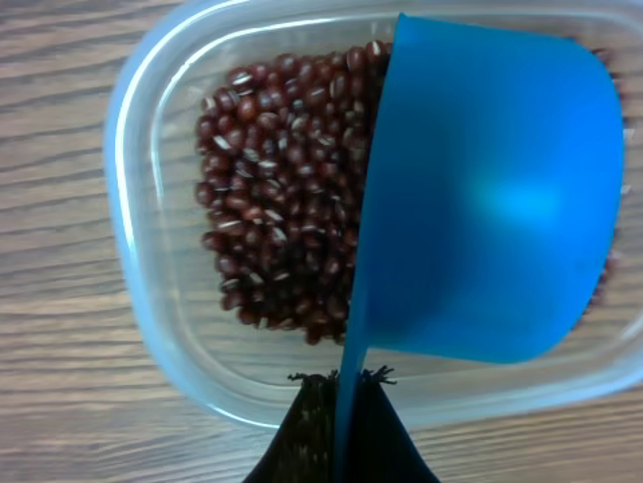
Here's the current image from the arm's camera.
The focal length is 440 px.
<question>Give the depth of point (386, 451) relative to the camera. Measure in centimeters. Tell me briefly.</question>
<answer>Point (386, 451) appears at a camera distance of 6.2 centimetres.</answer>
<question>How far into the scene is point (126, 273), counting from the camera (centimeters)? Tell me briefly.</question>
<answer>Measured from the camera, point (126, 273) is 18.6 centimetres away.</answer>
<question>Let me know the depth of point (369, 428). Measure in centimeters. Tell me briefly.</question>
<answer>From the lens, point (369, 428) is about 6.9 centimetres away.</answer>
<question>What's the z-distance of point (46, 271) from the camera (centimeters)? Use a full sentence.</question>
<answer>From the look of it, point (46, 271) is 18.5 centimetres from the camera.</answer>
